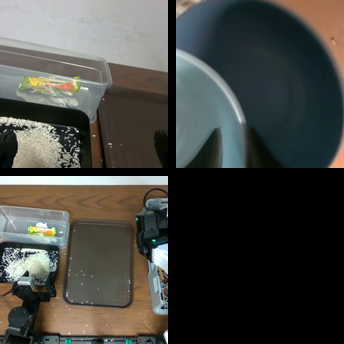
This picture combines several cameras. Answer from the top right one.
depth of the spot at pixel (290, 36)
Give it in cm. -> roughly 13.4 centimetres
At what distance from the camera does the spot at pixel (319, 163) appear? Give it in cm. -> roughly 14.1 centimetres
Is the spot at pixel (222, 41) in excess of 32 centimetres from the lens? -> no
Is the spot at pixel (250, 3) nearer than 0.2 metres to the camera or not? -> yes
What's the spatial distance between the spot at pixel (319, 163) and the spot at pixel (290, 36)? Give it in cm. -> roughly 10.8 centimetres
